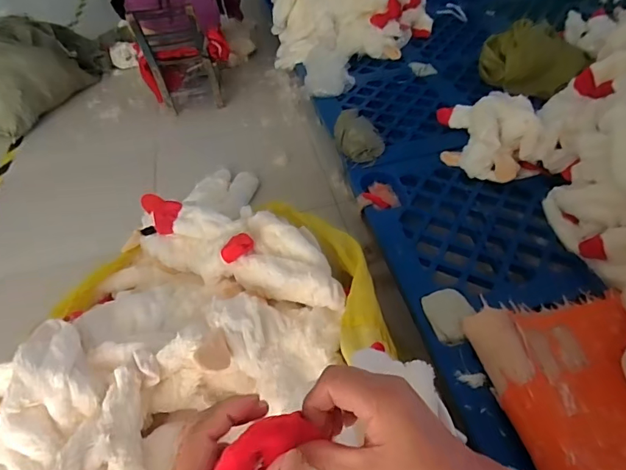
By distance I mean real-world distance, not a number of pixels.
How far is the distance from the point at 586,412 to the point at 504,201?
652mm

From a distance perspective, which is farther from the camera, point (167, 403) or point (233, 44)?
point (233, 44)

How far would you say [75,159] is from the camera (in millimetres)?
1978

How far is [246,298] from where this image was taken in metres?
0.978

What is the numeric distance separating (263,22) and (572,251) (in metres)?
2.164

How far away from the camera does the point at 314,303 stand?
101.6cm

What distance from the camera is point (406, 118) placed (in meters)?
1.690

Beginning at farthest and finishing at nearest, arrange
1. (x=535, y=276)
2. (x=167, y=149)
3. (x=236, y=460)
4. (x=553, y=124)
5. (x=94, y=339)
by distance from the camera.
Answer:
(x=167, y=149), (x=553, y=124), (x=535, y=276), (x=94, y=339), (x=236, y=460)

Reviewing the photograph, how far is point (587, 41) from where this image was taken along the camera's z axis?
6.130 feet

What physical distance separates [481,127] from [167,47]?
1.366 m

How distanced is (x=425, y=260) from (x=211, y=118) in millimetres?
1335

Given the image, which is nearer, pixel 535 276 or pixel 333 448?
pixel 333 448

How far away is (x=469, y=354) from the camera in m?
0.928

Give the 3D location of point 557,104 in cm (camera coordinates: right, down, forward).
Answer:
(76.9, -41.1, 142.6)

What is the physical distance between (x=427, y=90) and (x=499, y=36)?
335mm

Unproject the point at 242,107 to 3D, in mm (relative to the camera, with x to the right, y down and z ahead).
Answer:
(-329, -599, 2205)

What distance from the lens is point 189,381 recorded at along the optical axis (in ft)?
2.982

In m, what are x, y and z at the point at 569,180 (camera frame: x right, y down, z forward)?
(0.708, -0.149, 1.252)

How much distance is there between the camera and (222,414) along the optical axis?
302 millimetres

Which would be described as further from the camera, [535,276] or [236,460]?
[535,276]

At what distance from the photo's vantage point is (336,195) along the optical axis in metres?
1.578

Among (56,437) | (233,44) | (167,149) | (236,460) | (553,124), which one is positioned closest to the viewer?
(236,460)

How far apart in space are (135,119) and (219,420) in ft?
6.779
